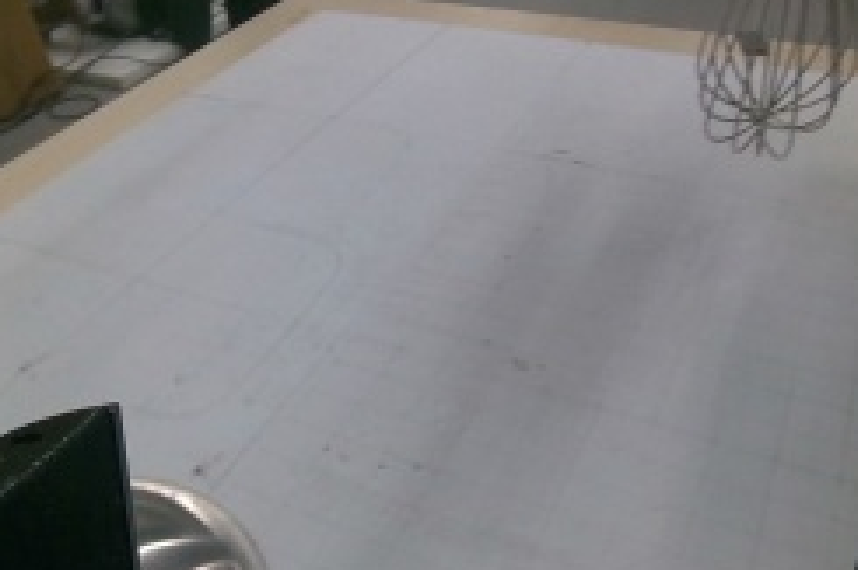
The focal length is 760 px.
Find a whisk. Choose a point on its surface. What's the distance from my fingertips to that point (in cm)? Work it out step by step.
Where the fingertips would meet: at (485, 445), depth ≈ 11.4 cm
Whisk: at (779, 57), depth ≈ 56.9 cm
Forward = object depth - fingertip depth = 56.9 - 11.4 = 45.5 cm
Right of the fingertips ≈ 26.0 cm
Down from the fingertips ≈ -26.2 cm
Total distance = sqrt(forward^2 + right^2 + down^2) = sqrt(45.5^2 + 26.0^2 + (-26.2)^2) = 58.6 cm
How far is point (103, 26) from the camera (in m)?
2.240
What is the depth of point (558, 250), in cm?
40.6
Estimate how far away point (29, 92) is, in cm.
204.3
